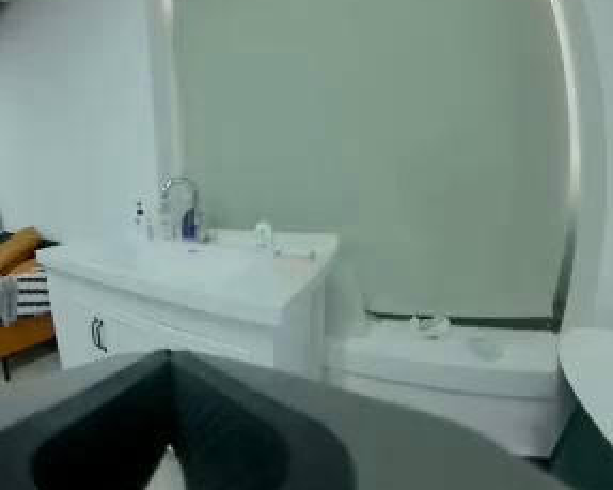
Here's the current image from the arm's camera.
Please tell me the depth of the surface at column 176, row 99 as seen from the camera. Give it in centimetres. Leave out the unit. 134.9
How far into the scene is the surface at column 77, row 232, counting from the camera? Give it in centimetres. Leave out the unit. 155.2
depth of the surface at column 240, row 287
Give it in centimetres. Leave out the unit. 76.5
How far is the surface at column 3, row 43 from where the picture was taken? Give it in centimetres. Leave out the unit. 150.6
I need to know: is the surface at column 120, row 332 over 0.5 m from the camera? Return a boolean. true
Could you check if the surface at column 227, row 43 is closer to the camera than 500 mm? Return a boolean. false
